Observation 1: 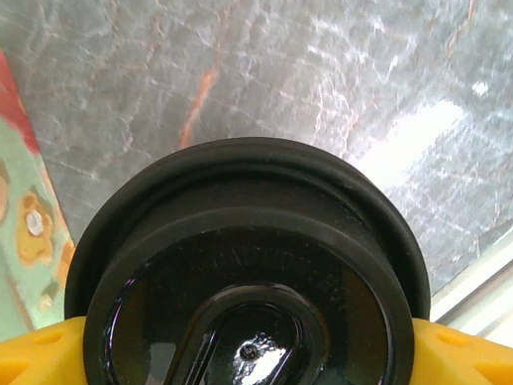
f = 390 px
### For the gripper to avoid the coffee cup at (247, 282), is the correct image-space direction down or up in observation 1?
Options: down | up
down

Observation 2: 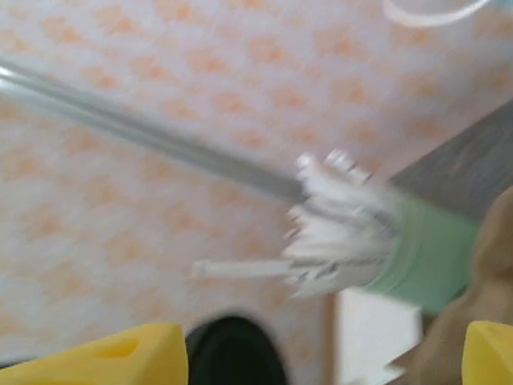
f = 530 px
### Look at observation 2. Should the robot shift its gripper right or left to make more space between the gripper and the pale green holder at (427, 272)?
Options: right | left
left

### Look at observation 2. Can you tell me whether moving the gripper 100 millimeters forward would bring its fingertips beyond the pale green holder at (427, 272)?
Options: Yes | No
No

